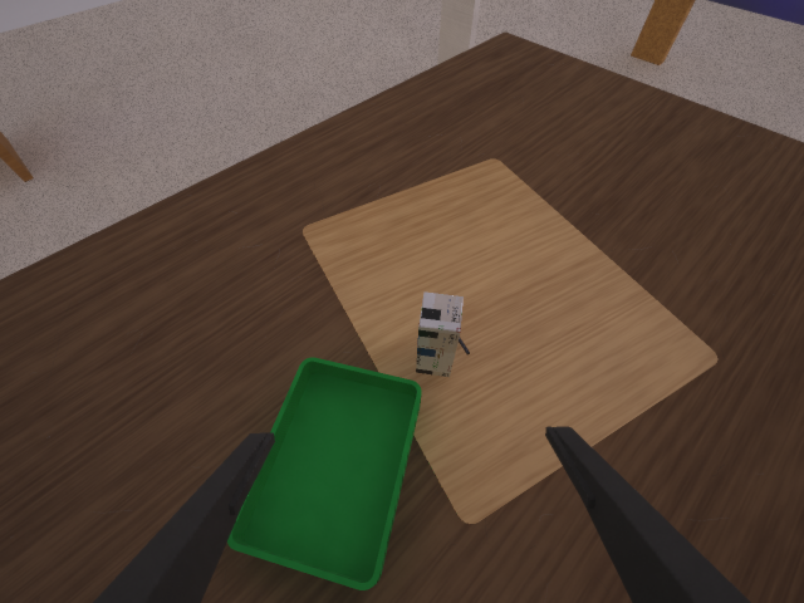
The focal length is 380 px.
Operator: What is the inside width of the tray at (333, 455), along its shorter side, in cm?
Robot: 10.8
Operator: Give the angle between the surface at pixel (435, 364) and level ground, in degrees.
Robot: 90
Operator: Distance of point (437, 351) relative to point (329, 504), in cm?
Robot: 15.5
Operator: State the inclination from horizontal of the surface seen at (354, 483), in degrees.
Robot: 0
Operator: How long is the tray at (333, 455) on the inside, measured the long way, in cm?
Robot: 14.9
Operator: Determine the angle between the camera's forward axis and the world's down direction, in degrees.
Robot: 35
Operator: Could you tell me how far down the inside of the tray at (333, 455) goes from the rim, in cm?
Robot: 2.7
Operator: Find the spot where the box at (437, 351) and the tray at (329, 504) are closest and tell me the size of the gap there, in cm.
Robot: 2.1
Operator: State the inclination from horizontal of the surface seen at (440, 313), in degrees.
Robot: 0
